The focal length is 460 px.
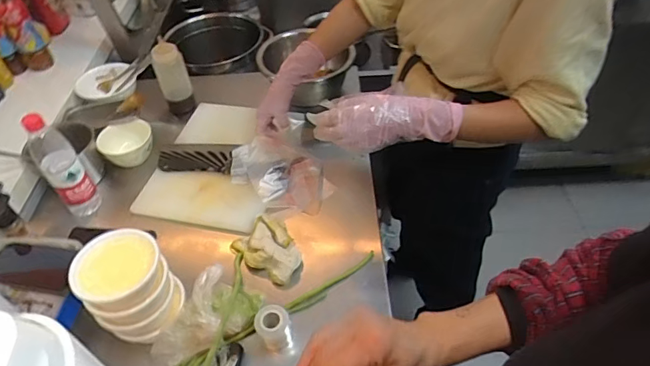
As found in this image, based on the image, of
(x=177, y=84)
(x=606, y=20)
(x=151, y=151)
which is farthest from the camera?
(x=177, y=84)

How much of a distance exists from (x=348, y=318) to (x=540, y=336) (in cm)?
17.8

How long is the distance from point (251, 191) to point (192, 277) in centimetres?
20.5

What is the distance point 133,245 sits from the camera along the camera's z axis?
0.657 metres

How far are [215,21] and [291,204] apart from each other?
0.889 m

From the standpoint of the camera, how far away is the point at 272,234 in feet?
2.751

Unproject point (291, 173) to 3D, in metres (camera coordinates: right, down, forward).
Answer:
(-0.067, -0.020, 0.929)

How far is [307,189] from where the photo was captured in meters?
0.916

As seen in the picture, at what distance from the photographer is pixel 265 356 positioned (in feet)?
2.390

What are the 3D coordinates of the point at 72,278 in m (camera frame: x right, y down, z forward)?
(-0.340, 0.129, 0.613)

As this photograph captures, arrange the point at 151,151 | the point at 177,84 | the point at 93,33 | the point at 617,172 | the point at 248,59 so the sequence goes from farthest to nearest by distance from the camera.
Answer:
1. the point at 617,172
2. the point at 248,59
3. the point at 93,33
4. the point at 177,84
5. the point at 151,151

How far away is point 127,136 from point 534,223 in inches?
68.71

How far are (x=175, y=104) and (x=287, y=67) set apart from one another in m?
0.368

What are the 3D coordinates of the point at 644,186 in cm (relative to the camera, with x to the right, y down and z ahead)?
(141.8, 1.6, 202.3)

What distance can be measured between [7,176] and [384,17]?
0.826 meters

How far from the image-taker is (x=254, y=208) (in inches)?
35.18

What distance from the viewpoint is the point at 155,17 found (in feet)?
4.847

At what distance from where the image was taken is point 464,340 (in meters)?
0.428

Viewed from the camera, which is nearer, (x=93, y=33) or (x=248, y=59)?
(x=93, y=33)

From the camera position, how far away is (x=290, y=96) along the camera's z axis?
96.2cm

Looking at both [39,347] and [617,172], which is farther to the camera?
[617,172]

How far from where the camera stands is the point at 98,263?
24.84 inches

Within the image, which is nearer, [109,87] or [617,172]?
[109,87]
